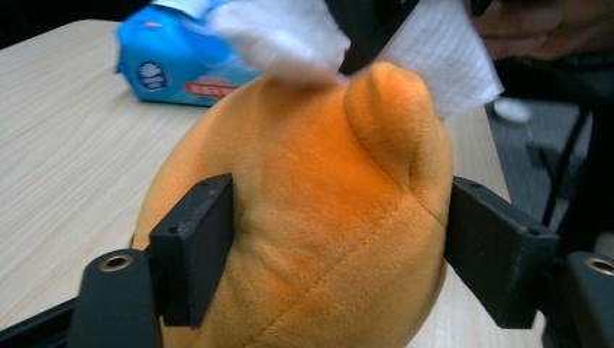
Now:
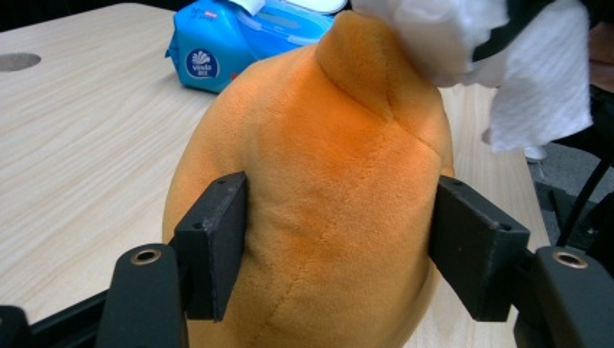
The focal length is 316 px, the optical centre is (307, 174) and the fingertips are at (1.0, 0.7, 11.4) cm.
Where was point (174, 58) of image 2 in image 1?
[126, 74]
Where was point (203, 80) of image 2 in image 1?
[157, 92]
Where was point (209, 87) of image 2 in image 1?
[164, 98]
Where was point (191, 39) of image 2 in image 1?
[138, 52]
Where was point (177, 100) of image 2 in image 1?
[134, 116]
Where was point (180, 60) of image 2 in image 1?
[131, 74]
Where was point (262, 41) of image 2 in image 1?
[211, 45]
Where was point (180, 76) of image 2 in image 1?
[134, 90]
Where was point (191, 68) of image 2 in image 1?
[143, 82]
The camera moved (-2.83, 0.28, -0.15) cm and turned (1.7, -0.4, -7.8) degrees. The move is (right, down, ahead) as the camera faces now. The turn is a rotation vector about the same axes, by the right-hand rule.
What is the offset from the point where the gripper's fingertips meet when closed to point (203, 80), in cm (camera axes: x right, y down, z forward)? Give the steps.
In image 1: (157, 92)
Lens distortion: small
Without the rotation = (157, 92) rotated by (-1.7, 0.4, 7.8) degrees = (173, 83)
Disparity in x = 173 − 203 = -30 px
Pixels from centre = 173 − 307 = -134 px
Depth = (focal length × move right − pixels from centre × move ahead) / disparity = (316 × (-2.83) − (-134) × (-0.15)) / (-30) = (-894.28 − 20.1) / (-30) = -914.38 / (-30) = 30.5 cm
Right of the camera = (x − centre x) × depth / focal length = (203 − 307) × 30.5 / 316 = -10.0 cm
Down from the camera = (y − centre y) × depth / focal length = (80 − 174) × 30.5 / 316 = -9.1 cm
Offset = (right, down, depth) − fingertips = (-10.0, -9.1, 30.5) − (1.0, 0.7, 11.4) = (-11.0, -9.8, 19.1) cm
Between the fingers? no
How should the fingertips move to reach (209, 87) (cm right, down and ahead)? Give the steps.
In image 1: (164, 98)
Lens distortion: small
Without the rotation = (164, 98) rotated by (-1.7, 0.4, 7.8) degrees = (179, 90)
Disparity in x = 179 − 209 = -30 px
Pixels from centre = 179 − 307 = -128 px
Depth = (focal length × move right − pixels from centre × move ahead) / disparity = (316 × (-2.83) − (-128) × (-0.15)) / (-30) = (-894.28 − 19.2) / (-30) = -913.48 / (-30) = 30.4 cm
Right of the camera = (x − centre x) × depth / focal length = (209 − 307) × 30.4 / 316 = -9.4 cm
Down from the camera = (y − centre y) × depth / focal length = (87 − 174) × 30.4 / 316 = -8.4 cm
Offset = (right, down, depth) − fingertips = (-9.4, -8.4, 30.4) − (1.0, 0.7, 11.4) = (-10.4, -9.1, 19.0) cm
Between the fingers? no
